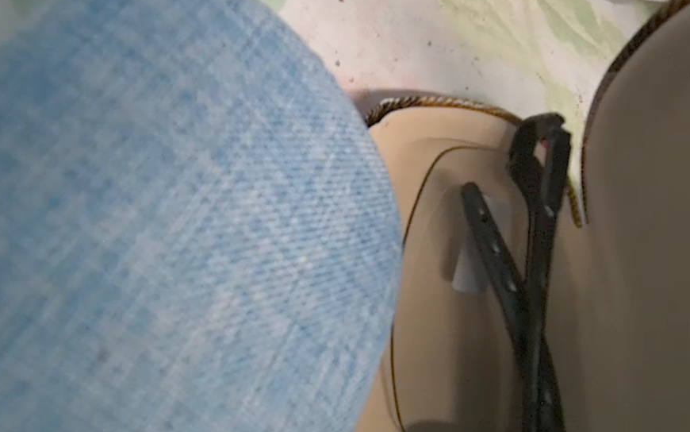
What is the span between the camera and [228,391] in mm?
62

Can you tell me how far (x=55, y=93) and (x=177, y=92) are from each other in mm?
13

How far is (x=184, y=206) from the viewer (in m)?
0.062

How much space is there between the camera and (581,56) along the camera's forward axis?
0.571 feet

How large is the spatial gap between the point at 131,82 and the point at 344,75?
0.218ft

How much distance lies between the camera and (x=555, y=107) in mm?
162

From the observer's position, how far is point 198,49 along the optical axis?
67 millimetres

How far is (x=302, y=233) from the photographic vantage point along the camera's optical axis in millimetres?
69

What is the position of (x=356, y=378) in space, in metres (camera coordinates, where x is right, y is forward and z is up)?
(0.001, 0.073, -0.021)

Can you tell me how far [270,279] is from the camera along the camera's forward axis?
0.066 meters

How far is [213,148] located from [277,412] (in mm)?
31

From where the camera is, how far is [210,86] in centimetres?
6.6

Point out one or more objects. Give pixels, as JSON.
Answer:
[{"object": "blue fabric case", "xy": [15, 321]}]

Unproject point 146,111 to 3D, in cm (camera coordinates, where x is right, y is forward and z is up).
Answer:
(-2.3, 6.2, 1.1)

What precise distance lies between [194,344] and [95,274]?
0.013 meters
